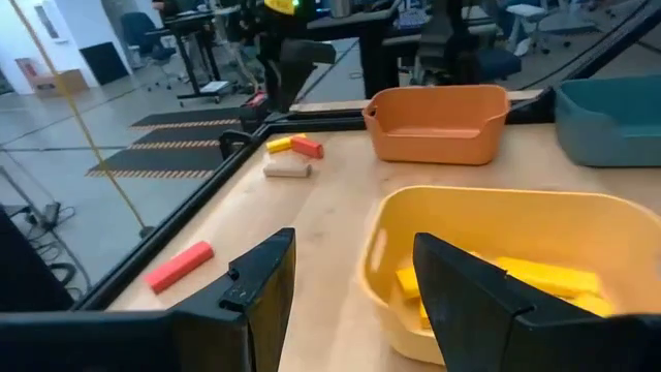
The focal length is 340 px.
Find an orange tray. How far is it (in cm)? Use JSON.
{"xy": [435, 124], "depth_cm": 59.6}
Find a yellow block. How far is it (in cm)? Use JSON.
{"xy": [563, 282], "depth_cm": 28.1}
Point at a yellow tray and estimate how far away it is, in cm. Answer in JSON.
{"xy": [586, 231], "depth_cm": 28.4}
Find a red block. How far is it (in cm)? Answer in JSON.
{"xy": [184, 262], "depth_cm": 38.5}
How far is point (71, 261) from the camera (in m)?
1.866
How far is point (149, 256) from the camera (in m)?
0.418
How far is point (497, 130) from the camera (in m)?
0.458
